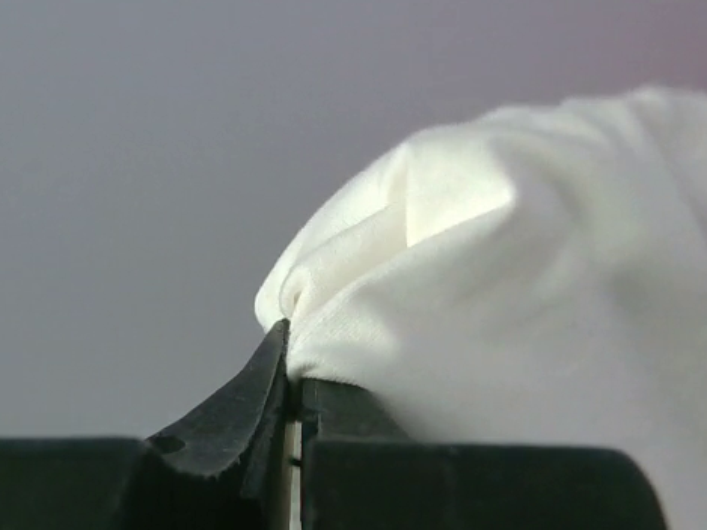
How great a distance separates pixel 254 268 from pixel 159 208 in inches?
3.71

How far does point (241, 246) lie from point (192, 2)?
0.612 ft

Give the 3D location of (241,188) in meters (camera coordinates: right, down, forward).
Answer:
(-0.078, -0.053, 0.410)

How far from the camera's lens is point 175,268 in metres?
0.453

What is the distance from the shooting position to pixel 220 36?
33.0 cm

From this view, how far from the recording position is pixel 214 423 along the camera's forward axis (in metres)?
0.083

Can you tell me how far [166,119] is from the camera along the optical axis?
0.360 metres

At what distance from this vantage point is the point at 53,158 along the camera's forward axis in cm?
36.3

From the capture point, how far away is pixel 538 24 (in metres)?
0.367

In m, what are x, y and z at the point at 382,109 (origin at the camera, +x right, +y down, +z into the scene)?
(0.018, -0.102, 0.387)

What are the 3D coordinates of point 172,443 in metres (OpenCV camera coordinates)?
(-0.023, 0.023, 0.075)

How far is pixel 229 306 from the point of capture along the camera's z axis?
497 millimetres

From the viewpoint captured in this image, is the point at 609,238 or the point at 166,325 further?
the point at 166,325

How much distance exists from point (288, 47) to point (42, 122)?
0.505 feet

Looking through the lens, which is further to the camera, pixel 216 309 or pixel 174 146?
pixel 216 309

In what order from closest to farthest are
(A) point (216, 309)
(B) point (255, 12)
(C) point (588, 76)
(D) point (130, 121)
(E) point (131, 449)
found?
1. (E) point (131, 449)
2. (B) point (255, 12)
3. (D) point (130, 121)
4. (C) point (588, 76)
5. (A) point (216, 309)

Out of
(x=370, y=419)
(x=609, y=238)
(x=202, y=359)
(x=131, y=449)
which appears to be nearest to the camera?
(x=131, y=449)

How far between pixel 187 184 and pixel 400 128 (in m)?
0.149

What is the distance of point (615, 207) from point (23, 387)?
1.729ft

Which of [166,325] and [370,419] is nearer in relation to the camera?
[370,419]

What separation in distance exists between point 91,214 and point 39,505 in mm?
406

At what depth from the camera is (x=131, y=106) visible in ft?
1.143

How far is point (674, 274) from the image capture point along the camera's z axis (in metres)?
0.185
